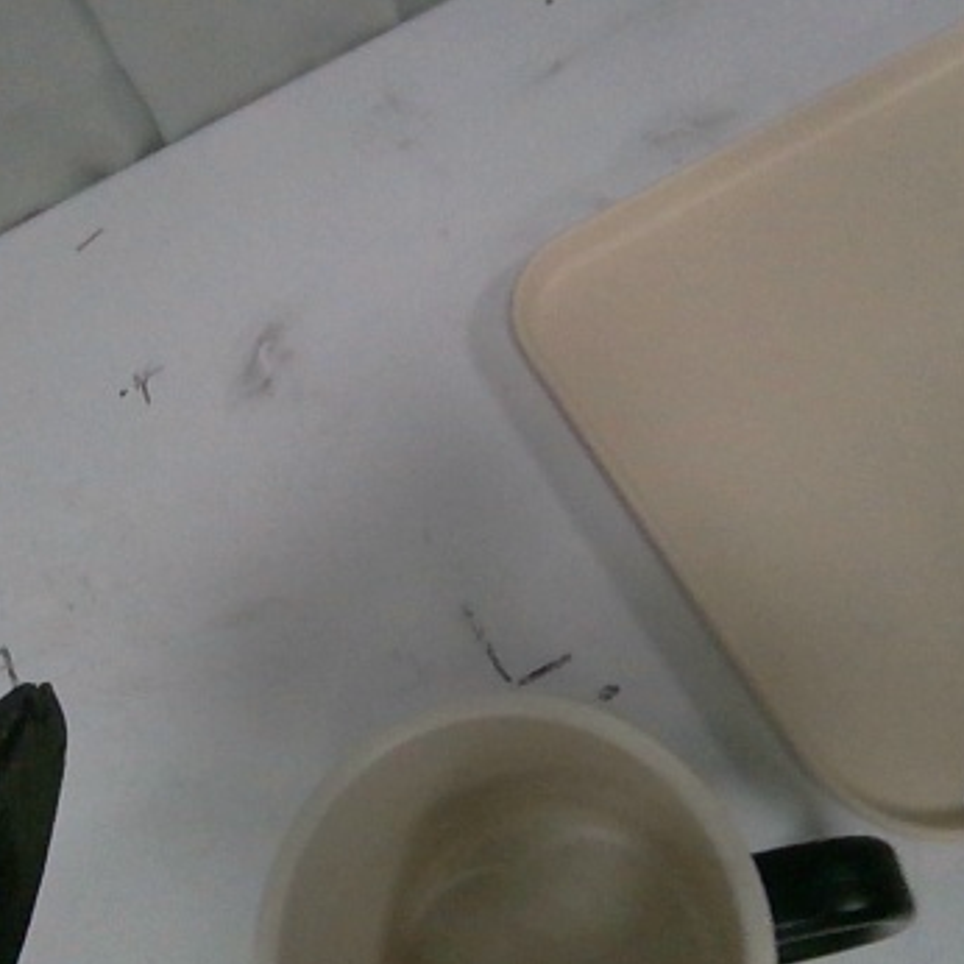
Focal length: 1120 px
Input: whats the distance gripper tips -> the handle
Answer in inches.
Output: 6 in
Input: What's the approach-axis offset to the mug from the fingertips, in inches?
Output: 4 in
Input: Along the tool's up/down axis, how far is the mug from the gripper's pointing line, in inches?
Output: 7 in down
Input: Measure the sideways offset of the mug from the jaws. Answer in inches.
Output: 1 in to the right
